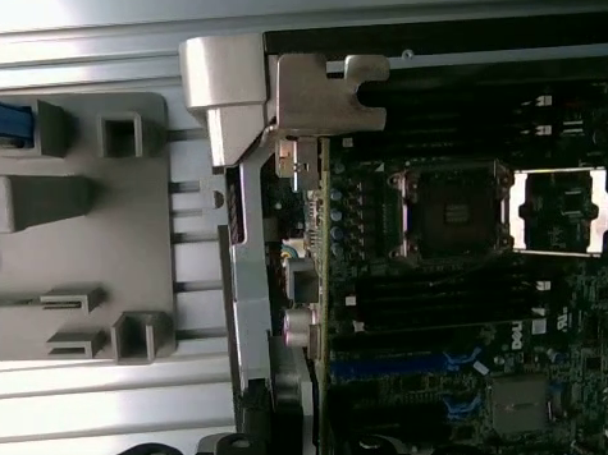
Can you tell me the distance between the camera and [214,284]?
1.310 feet

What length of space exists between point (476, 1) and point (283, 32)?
237 millimetres

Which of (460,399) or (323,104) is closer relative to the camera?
(323,104)

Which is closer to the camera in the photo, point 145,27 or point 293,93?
point 293,93

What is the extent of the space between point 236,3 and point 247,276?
0.237 meters

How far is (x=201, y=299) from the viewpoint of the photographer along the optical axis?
0.399 meters

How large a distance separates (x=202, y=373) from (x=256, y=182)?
0.225 m

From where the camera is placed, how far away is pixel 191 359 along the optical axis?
40.3 centimetres

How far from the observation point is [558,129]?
1.293ft

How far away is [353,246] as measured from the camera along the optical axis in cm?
38.7

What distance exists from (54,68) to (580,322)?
1.496ft

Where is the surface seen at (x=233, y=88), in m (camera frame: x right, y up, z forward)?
(-0.031, 0.060, 0.222)

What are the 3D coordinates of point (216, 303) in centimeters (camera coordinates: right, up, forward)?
(-7.1, -6.2, 40.1)

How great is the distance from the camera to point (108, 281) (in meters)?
0.386

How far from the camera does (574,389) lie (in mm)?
420

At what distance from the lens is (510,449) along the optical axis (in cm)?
42.1

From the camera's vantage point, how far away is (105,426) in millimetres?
402

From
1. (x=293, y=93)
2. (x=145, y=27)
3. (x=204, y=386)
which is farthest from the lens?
(x=204, y=386)

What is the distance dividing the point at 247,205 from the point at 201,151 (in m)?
0.161

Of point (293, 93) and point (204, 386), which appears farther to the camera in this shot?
point (204, 386)

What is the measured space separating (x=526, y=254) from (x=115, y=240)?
1.048 feet

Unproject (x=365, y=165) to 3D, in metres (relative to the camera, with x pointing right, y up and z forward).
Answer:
(0.045, 0.046, 0.382)

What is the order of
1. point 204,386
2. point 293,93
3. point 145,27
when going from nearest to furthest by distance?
point 293,93, point 145,27, point 204,386
